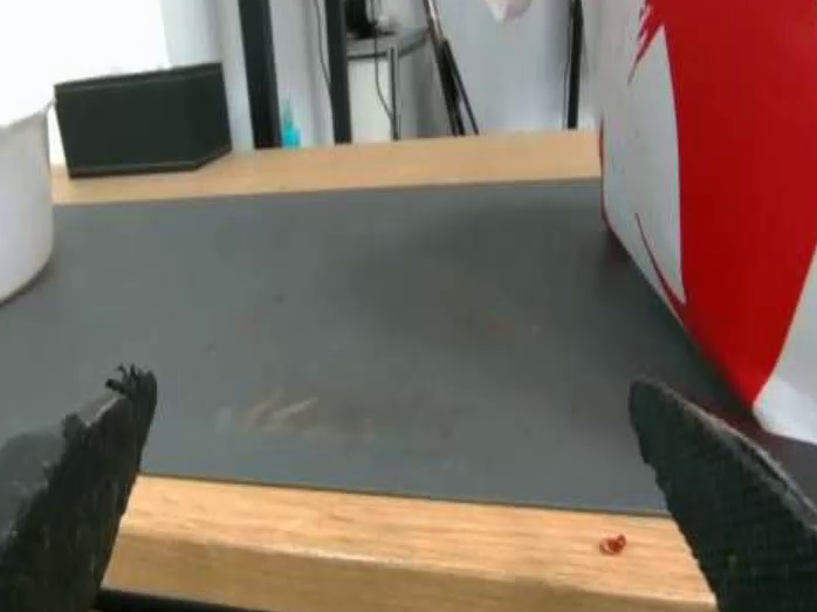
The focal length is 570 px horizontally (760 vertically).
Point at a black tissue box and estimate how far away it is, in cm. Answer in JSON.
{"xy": [142, 123], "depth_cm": 75.0}
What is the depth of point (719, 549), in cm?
9.5
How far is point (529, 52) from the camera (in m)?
2.710
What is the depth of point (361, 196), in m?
0.541
